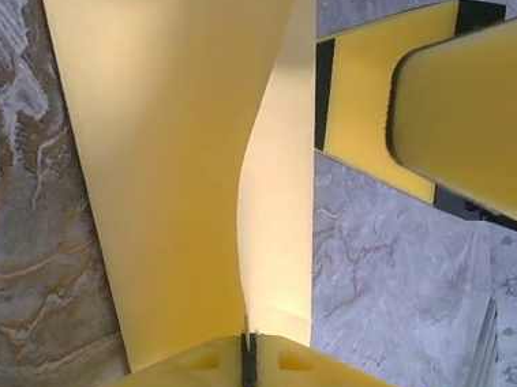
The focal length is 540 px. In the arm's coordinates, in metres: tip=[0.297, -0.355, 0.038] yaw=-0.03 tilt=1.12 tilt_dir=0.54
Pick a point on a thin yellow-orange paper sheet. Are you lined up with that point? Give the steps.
Thin yellow-orange paper sheet: at (183, 19)
Going straight down, the gripper lands at: (168, 353)
Gap right in the image ≈ -0.004 m
Gap up in the image ≈ 0.063 m
Image right, in the arm's axes = (cos(yaw), sin(yaw)) = (cos(-0.03), sin(-0.03)) = (1.000, -0.030)
Image up, in the arm's axes = (-sin(yaw), cos(yaw)) = (0.030, 1.000)
Move = gap right × image right + gap up × image up = -0.004 × (1.000, -0.030) + 0.063 × (0.030, 1.000) = (-0.002, 0.063) m
Target = tip + move = (0.297, -0.355) + (-0.002, 0.063) = (0.295, -0.292) m
Length of the move = √((-0.002)² + 0.063²) = 0.063 m
Lined up (within 0.02 m)? 0.063 ≥ 0.02, so no
